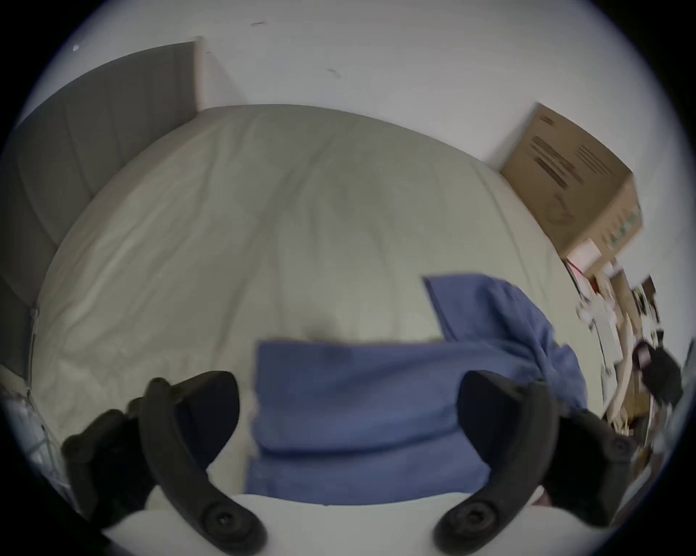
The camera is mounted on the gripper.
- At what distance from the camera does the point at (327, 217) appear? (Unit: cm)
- About 27.3cm from the camera.
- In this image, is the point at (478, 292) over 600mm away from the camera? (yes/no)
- no
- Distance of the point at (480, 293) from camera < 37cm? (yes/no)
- yes
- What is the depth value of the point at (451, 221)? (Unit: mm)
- That's 346mm.
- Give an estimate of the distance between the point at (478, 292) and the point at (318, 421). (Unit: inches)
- The distance is about 10.4in.
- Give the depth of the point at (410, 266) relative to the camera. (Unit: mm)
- About 259mm.
